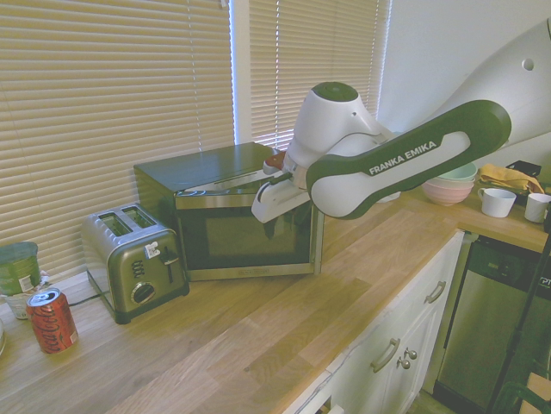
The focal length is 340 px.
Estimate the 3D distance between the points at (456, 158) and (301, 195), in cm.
32.8
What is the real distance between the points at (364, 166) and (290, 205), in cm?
25.7
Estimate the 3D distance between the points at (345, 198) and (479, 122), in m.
0.17
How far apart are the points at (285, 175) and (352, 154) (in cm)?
16.7
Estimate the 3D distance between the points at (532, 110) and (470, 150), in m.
0.06
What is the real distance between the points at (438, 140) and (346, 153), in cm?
12.7
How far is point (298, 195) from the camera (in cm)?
65.3
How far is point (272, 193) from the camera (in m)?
0.59
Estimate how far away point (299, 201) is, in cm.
67.5
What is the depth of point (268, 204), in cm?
60.2
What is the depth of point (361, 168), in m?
0.43
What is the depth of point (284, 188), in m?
0.60
